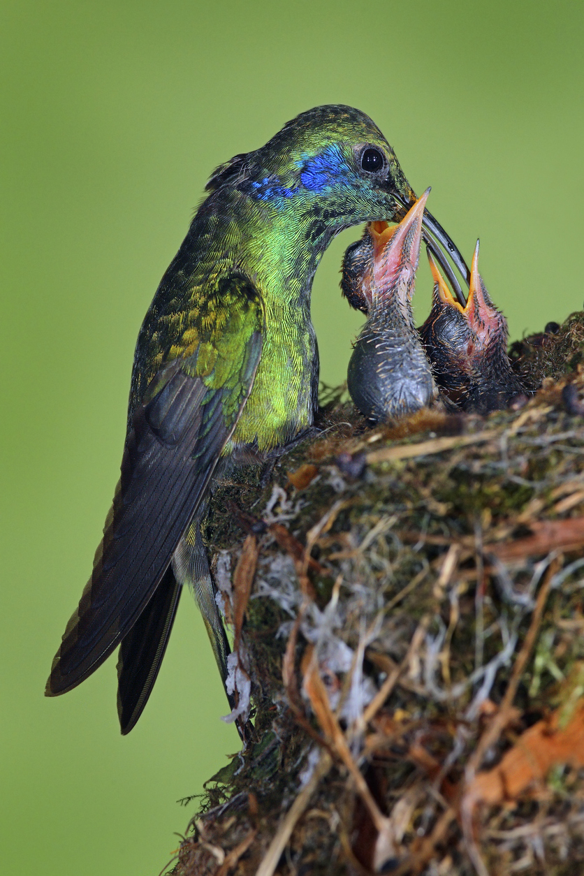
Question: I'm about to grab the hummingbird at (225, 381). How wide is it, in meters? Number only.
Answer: 0.028

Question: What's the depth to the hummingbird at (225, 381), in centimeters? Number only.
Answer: 17.1

